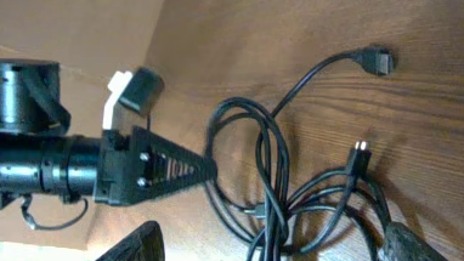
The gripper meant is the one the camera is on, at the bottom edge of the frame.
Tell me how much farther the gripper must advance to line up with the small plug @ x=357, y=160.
Around 7.1 inches to go.
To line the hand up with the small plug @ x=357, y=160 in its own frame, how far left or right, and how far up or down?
It's 2.5 inches to the right and 3.5 inches down in the gripper's frame.
